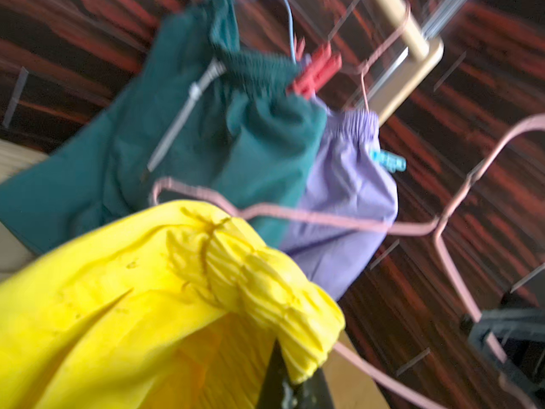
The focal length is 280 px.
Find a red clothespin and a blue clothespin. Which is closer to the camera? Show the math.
Red clothespin: pixel (324, 66), depth ≈ 25.4 cm
Blue clothespin: pixel (394, 163), depth ≈ 39.0 cm
Comparison: 25.4 < 39.0
Answer: red clothespin
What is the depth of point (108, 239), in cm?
9.3
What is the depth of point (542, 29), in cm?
64.8
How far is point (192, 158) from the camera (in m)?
0.337
